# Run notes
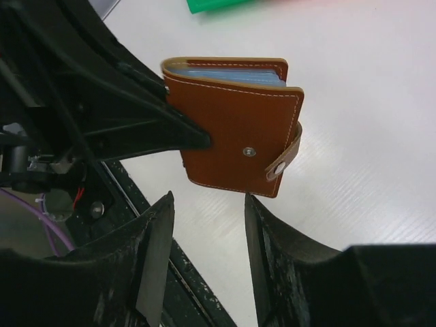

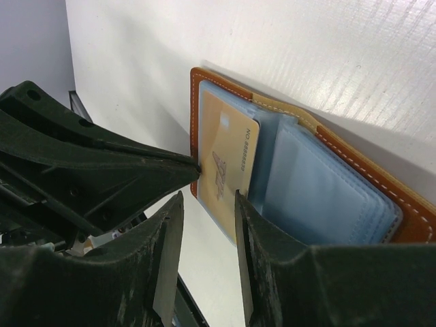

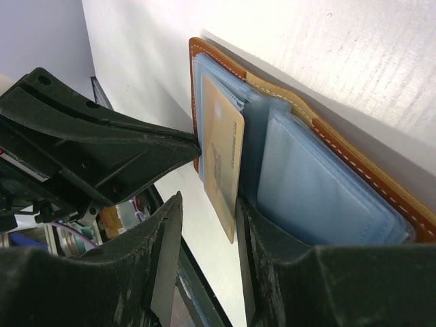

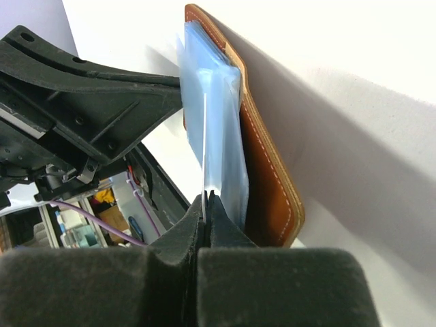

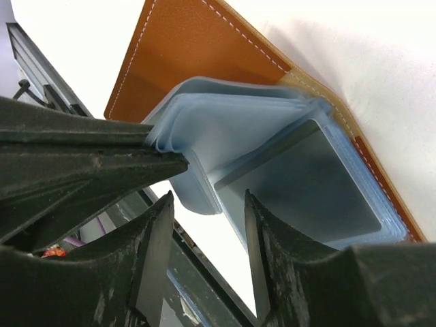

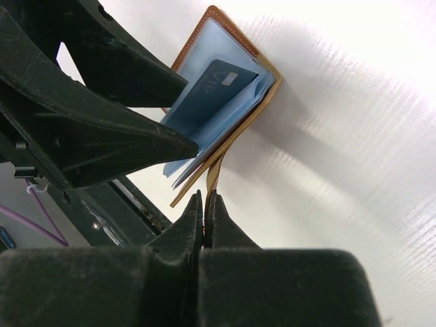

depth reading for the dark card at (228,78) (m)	0.170
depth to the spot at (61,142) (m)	0.133
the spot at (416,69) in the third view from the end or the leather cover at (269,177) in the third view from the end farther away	leather cover at (269,177) in the third view from the end
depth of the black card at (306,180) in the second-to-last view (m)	0.123
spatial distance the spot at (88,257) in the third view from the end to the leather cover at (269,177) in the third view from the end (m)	0.087
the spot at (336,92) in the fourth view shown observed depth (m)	0.111
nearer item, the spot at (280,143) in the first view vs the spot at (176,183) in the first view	spot at (280,143) in the first view
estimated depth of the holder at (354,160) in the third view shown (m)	0.085
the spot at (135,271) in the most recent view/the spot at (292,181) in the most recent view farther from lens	spot at (292,181) in the most recent view
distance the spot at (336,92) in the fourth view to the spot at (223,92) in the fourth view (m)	0.050
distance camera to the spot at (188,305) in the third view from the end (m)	0.060
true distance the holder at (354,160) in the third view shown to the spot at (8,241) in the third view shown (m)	2.744
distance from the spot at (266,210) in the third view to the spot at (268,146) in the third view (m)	0.031
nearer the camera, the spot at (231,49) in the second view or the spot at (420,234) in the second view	spot at (420,234) in the second view
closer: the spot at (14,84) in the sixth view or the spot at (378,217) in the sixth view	spot at (14,84) in the sixth view
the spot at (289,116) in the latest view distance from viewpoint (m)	0.204
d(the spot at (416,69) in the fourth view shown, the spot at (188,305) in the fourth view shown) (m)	0.097
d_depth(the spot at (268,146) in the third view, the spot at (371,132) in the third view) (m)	0.021
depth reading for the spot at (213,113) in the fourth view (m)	0.136
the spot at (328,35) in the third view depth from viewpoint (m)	0.091
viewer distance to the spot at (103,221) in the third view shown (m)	2.403
